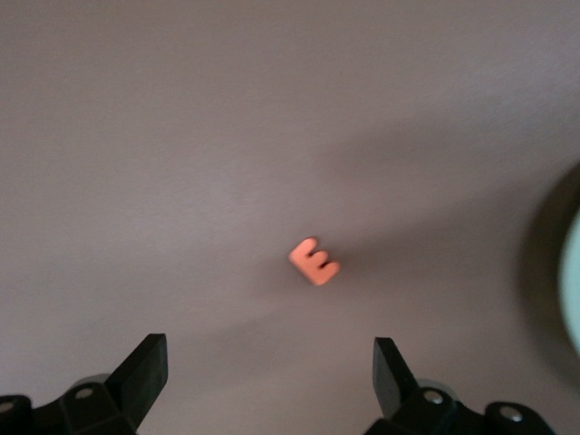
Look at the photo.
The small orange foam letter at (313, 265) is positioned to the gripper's right.
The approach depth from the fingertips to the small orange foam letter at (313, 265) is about 3.4 in.
